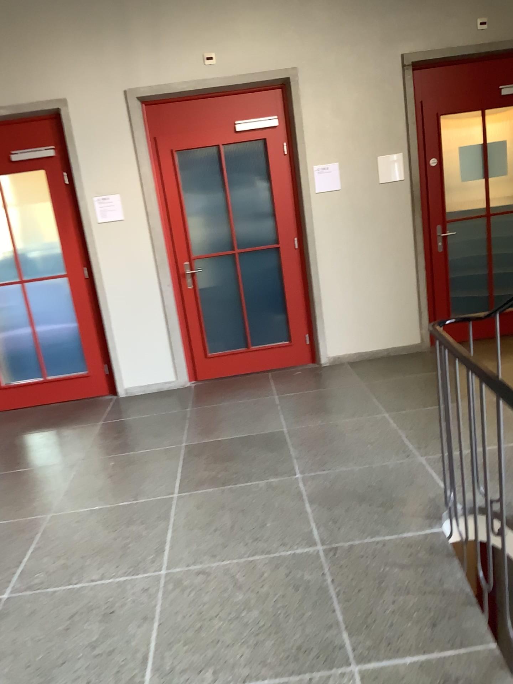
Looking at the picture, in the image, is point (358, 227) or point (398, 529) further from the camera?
point (358, 227)

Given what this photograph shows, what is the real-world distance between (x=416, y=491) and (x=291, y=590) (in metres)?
0.91

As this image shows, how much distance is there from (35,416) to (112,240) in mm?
1593

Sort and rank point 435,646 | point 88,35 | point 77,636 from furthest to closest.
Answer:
point 88,35 → point 77,636 → point 435,646

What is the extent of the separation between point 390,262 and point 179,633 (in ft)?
12.0

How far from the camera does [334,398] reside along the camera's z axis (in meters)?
4.31

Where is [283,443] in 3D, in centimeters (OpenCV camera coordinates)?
(16, 66, 362)

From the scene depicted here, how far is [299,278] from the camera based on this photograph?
4.90 m

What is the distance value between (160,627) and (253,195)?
3562 mm

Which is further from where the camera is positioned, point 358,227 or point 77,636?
point 358,227

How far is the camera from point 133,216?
4719 millimetres

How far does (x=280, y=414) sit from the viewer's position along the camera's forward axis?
13.5 ft

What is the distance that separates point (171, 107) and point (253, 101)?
2.21ft

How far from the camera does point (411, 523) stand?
2.59 meters

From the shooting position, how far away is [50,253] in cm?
481

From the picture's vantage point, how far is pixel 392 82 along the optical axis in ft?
15.2

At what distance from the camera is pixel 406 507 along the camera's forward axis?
2.72m

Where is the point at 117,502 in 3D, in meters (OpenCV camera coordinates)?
(-0.77, 0.90, 3.14)

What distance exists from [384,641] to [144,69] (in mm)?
4239

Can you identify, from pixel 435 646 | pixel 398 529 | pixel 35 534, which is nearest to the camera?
pixel 435 646

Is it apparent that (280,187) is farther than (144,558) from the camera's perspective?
Yes

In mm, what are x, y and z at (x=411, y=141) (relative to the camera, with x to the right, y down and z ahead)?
(1288, -1659, 4770)

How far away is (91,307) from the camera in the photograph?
4863 millimetres
